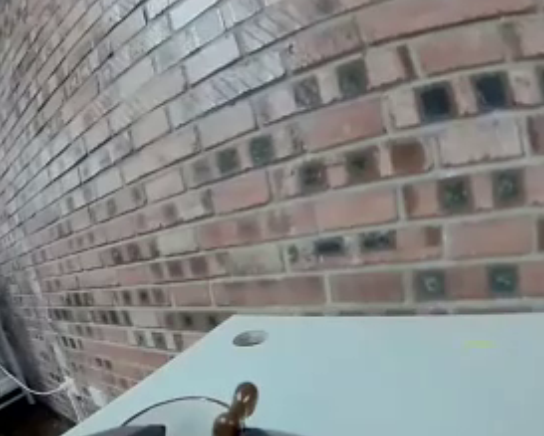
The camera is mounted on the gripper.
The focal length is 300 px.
From the viewpoint of this shot, is the point at (226, 291) under 9 in away?
=> Nope.
the depth at the point at (94, 369)? Give it in inches. Round it.
=> 34 in.
Could you estimate how far the point at (66, 331) is from the camera? Give it in inches. Round it.
=> 36 in.
Camera distance of the point at (32, 387)? Give it in inches. Round it.
=> 53 in.
From where the camera stands, is the point at (273, 148) or the point at (52, 397) closer?
=> The point at (273, 148).
depth of the point at (315, 44)
Give it in inches. Round it.
=> 17 in.
Roughly how far is the point at (315, 44) from the point at (52, 397) in the actual scene? Give it in inches. Round it.
=> 76 in.
